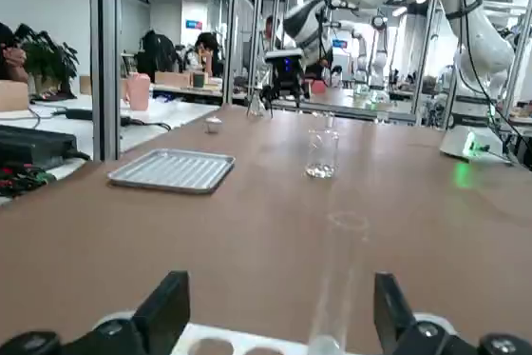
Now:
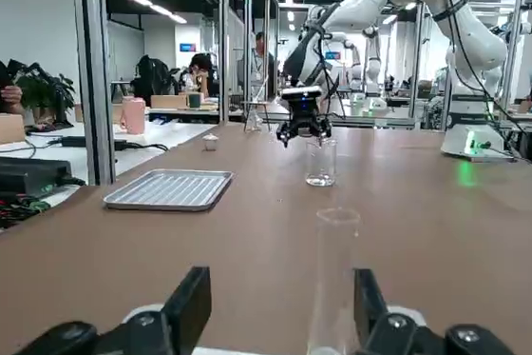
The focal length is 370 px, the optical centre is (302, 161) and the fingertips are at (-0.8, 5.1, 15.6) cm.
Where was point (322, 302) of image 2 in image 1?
[328, 296]
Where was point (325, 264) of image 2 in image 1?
[332, 263]
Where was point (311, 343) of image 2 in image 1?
[314, 331]
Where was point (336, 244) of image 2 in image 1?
[343, 247]
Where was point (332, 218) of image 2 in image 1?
[342, 222]
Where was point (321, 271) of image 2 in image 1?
[328, 269]
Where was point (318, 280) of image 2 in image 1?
[325, 275]
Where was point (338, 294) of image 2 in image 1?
[342, 288]
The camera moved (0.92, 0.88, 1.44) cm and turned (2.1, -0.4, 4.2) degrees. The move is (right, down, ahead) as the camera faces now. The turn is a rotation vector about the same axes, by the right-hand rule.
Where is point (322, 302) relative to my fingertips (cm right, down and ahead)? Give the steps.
Same point in image 1: (328, 296)
Lens distortion: small
Without the rotation = (328, 296) rotated by (-2.1, 0.4, -4.2) degrees = (341, 309)
Disparity in x = 341 - 322 = 19 px
Pixels from centre = 341 - 302 = 39 px
Depth = (focal length · move right - pixels from centre · move ahead) / disparity = (370 · 0.92 - 39 · 1.44) / 19 = (340.4 - 56.16) / 19 = 284.24 / 19 = 15.0 cm
Right of the camera = (x - centre x) · depth / focal length = (322 - 302) · 15.0 / 370 = 0.8 cm
Down from the camera = (y - centre y) · depth / focal length = (302 - 161) · 15.0 / 370 = 5.7 cm
Offset = (right, down, depth) - fingertips = (0.8, 5.7, 15.0) - (-0.8, 5.1, 15.6) = (1.6, 0.6, -0.6) cm
Between the fingers? yes
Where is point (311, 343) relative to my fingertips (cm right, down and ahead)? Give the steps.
Same point in image 1: (314, 331)
Lens distortion: small
Without the rotation = (314, 331) rotated by (-2.1, 0.4, -4.2) degrees = (330, 346)
Disparity in x = 330 - 311 = 19 px
Pixels from centre = 330 - 302 = 28 px
Depth = (focal length · move right - pixels from centre · move ahead) / disparity = (370 · 0.92 - 28 · 1.44) / 19 = (340.4 - 40.32) / 19 = 300.08 / 19 = 15.8 cm
Right of the camera = (x - centre x) · depth / focal length = (311 - 302) · 15.8 / 370 = 0.4 cm
Down from the camera = (y - centre y) · depth / focal length = (343 - 161) · 15.8 / 370 = 7.8 cm
Offset = (right, down, depth) - fingertips = (0.4, 7.8, 15.8) - (-0.8, 5.1, 15.6) = (1.2, 2.7, 0.2) cm
Between the fingers? no
